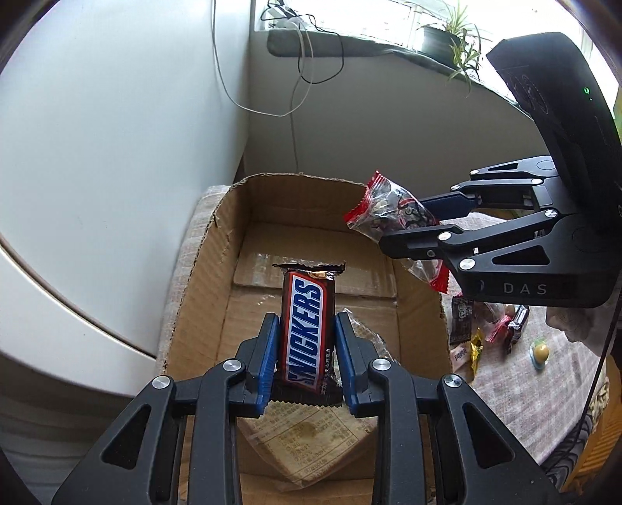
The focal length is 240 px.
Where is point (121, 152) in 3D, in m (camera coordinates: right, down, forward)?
(-0.132, -0.075, 0.120)

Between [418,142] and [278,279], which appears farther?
[418,142]

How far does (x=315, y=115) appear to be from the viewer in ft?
1.83

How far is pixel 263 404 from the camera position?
6.8cm

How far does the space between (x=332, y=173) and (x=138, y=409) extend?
0.74m

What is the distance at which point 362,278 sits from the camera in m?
0.23

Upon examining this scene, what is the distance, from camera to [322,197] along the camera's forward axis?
229 mm

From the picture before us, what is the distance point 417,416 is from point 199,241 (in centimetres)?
24.9

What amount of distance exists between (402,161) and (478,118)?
315 mm

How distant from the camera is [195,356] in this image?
138 millimetres

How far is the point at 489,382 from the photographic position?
16.7cm

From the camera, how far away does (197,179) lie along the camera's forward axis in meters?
0.28

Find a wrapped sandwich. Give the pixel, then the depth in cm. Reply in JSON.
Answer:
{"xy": [311, 439], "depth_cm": 11.3}

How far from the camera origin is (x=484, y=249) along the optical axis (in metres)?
0.09

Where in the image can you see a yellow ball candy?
(540,352)

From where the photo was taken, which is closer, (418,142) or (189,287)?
(189,287)

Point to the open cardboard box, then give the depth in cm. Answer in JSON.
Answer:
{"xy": [202, 272], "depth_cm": 15.7}

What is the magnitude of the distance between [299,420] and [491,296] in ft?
0.40

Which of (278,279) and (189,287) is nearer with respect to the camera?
(189,287)

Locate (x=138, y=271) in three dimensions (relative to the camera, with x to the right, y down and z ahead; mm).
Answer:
(-138, 12, 161)
